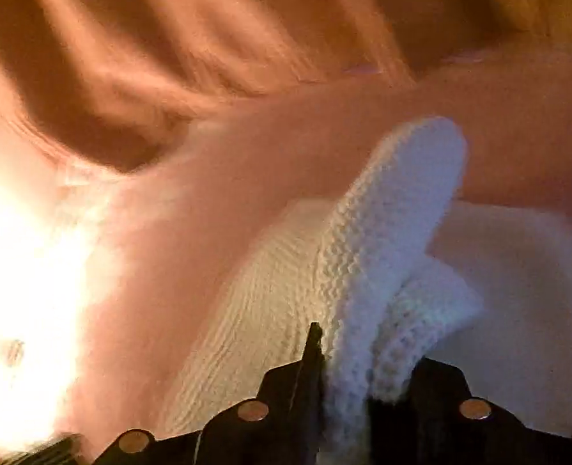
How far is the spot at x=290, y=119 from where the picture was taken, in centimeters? I'd estimate 56.0 centimeters.
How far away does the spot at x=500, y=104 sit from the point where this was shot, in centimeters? 33.9 centimeters.
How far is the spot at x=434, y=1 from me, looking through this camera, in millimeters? About 348 millimeters.
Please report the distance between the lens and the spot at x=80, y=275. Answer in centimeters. Around 72.1 centimeters.
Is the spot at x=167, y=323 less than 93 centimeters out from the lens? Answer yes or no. yes
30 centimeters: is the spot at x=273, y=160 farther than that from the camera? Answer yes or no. yes
